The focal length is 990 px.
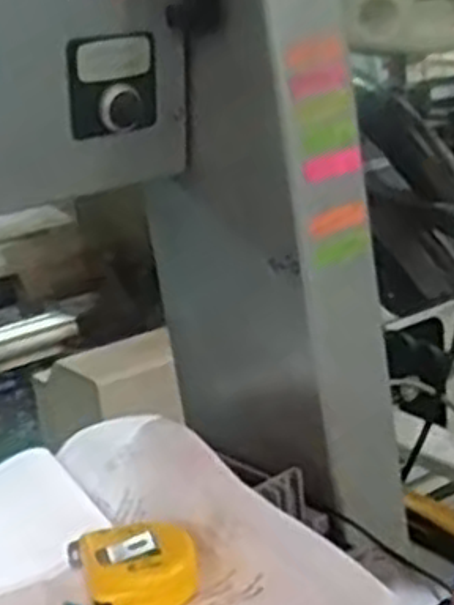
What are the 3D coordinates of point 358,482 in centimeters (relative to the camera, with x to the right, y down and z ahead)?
(8.4, 11.5, 62.5)

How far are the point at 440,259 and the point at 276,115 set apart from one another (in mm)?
168

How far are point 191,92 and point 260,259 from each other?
0.388 ft

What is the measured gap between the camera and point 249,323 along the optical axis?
661 millimetres

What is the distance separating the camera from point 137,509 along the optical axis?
649 mm

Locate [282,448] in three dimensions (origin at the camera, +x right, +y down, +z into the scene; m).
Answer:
(0.038, 0.098, 0.663)

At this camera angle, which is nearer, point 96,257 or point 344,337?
point 344,337

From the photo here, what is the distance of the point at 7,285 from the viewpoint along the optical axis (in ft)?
8.458

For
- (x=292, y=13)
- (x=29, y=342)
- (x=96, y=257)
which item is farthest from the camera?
(x=96, y=257)

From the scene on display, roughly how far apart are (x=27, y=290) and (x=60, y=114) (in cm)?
196.6

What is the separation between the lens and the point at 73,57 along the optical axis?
1.934ft

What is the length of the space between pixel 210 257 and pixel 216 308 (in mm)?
35

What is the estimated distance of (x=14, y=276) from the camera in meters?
2.516

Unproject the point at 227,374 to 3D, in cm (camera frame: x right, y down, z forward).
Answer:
(0.1, 5.1, 69.8)

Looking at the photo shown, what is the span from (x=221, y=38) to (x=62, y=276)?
6.438 feet

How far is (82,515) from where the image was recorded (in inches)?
26.93

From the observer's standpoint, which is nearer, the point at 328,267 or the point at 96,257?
the point at 328,267

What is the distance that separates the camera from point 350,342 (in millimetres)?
624

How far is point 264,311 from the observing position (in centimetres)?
64.4

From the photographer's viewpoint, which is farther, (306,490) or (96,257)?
(96,257)

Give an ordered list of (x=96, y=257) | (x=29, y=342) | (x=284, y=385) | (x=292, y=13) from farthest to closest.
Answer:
(x=96, y=257) → (x=29, y=342) → (x=284, y=385) → (x=292, y=13)

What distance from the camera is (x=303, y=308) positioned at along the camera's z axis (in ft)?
2.015

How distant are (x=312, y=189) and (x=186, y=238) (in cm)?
13.0
